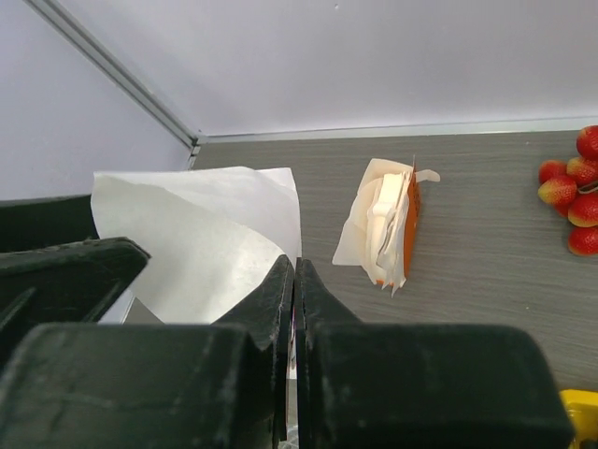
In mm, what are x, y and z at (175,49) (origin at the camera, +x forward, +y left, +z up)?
(642, 221, 309)

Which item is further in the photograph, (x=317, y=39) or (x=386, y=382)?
(x=317, y=39)

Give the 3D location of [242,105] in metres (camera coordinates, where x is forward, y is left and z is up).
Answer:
(0.736, 0.117, 0.239)

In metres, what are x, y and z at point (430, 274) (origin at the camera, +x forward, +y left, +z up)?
(0.511, -0.182, -0.071)

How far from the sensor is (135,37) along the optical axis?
2.108ft

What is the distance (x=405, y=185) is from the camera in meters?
0.459

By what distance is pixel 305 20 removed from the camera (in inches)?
20.26

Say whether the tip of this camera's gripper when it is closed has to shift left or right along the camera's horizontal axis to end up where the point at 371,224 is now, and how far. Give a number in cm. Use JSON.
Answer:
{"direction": "right", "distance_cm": 9.4}

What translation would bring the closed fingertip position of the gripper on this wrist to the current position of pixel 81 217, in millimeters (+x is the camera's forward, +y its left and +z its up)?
(44, 113, 21)

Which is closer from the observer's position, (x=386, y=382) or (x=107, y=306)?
(x=386, y=382)

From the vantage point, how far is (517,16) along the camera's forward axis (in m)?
0.427

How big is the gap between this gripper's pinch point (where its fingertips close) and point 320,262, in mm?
447

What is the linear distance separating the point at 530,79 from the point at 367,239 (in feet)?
1.037

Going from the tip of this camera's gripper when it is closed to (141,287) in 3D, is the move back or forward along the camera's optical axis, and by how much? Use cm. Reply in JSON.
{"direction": "forward", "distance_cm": 1.9}

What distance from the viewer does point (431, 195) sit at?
1.847ft

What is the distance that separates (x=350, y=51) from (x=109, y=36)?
1.462ft

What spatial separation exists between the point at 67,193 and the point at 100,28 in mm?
303

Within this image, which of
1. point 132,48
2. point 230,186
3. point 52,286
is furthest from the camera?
point 132,48

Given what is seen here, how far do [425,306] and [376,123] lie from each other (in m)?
0.345

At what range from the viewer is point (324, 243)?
60.4 centimetres

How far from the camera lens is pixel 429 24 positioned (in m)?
0.468

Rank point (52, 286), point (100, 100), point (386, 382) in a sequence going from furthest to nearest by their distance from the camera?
point (100, 100) → point (52, 286) → point (386, 382)

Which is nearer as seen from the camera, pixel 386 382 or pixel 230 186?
pixel 386 382

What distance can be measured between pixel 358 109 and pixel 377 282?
0.311 m

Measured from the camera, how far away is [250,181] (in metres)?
0.184

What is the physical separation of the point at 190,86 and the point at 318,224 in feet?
1.268

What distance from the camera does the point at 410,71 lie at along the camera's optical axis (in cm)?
54.3
